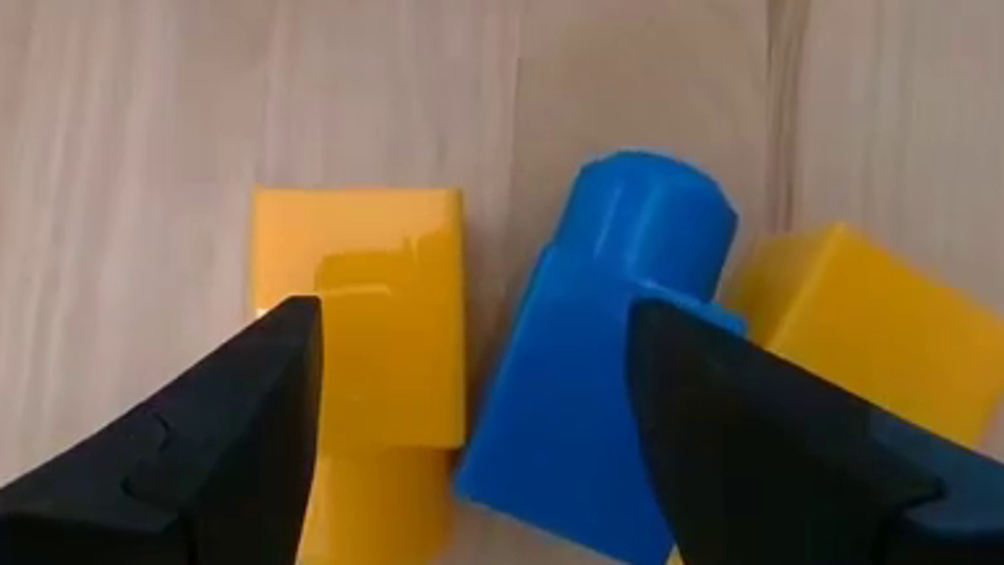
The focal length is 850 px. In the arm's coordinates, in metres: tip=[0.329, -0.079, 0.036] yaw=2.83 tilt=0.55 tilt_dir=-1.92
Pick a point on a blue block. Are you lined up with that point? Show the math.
Blue block: pixel (602, 364)
Going straight down, the gripper lands at: (465, 350)
Error right in the picture ≈ 0.019 m
Error up in the picture ≈ -0.002 m
Picture right, in the arm's axes = (cos(yaw), sin(yaw)) = (cos(2.83), sin(2.83)) = (-0.952, 0.307)
Picture up, in the arm's axes = (-sin(yaw), cos(yaw)) = (-0.307, -0.952)
Move = error right × picture right + error up × picture up = 0.019 × (-0.952, 0.307) + (-0.002) × (-0.307, -0.952) = (-0.017, 0.008) m
Target = tip + move = (0.329, -0.079) + (-0.017, 0.008) = (0.312, -0.071) m
Length of the move = √((-0.017)² + 0.008²) = 0.019 m
Lined up (within 0.02 m)? 0.019 < 0.02, so yes
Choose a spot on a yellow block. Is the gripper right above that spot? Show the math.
Yellow block: pixel (362, 338)
Going straight down, the gripper lands at: (465, 350)
Error right in the picture ≈ -0.015 m
Error up in the picture ≈ 0.001 m
Picture right, in the arm's axes = (cos(yaw), sin(yaw)) = (cos(2.83), sin(2.83)) = (-0.952, 0.307)
Picture up, in the arm's axes = (-sin(yaw), cos(yaw)) = (-0.307, -0.952)
Move = error right × picture right + error up × picture up = -0.015 × (-0.952, 0.307) + 0.001 × (-0.307, -0.952) = (0.014, -0.006) m
Target = tip + move = (0.329, -0.079) + (0.014, -0.006) = (0.343, -0.085) m
Length of the move = √(0.014² + (-0.006)²) = 0.015 m
Lined up (within 0.02 m)? 0.015 < 0.02, so yes
